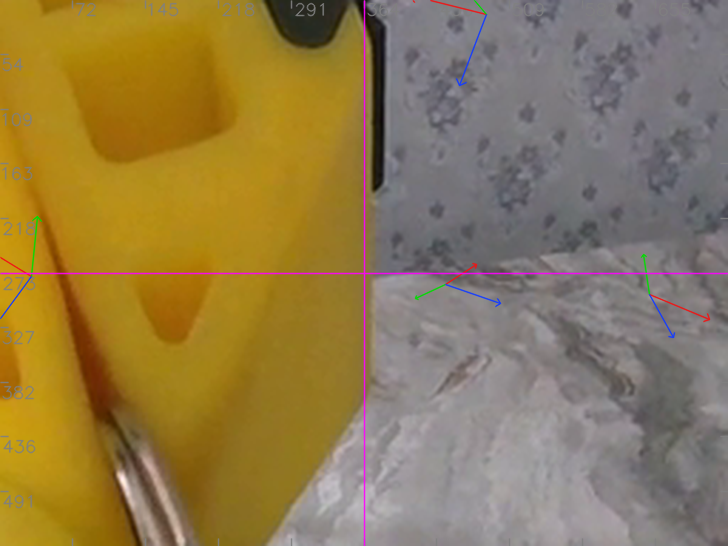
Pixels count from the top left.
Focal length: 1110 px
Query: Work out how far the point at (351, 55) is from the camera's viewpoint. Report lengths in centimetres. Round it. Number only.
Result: 8
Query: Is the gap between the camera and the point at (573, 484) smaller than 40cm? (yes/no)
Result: no
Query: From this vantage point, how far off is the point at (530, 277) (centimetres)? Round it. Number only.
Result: 74
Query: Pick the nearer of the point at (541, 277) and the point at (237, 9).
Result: point at (237, 9)
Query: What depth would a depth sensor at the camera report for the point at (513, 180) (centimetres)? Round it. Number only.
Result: 80
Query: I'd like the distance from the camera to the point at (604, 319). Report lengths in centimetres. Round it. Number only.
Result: 70
